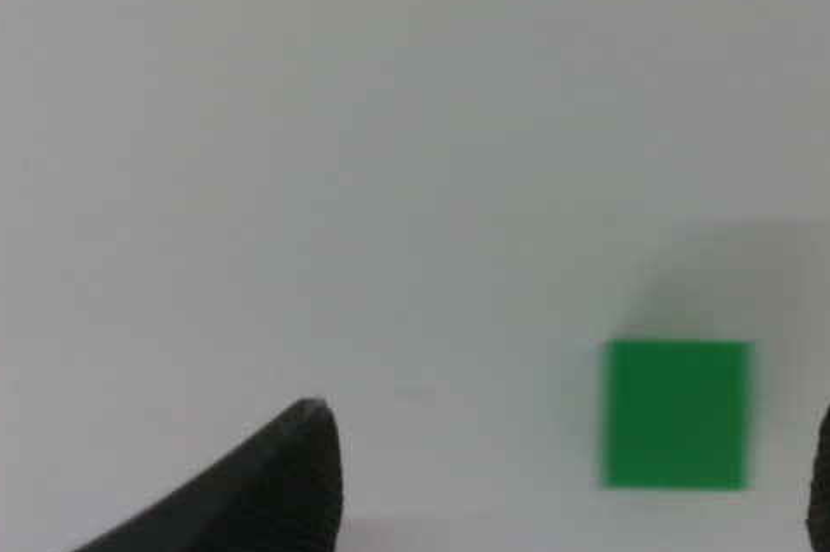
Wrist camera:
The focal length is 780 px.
> Is the green cube to the gripper's left or to its right?
right
> From the tips of the fingers, how far forward along the approach axis is the green cube? Measure in millimetres. Leave out the unit.
134
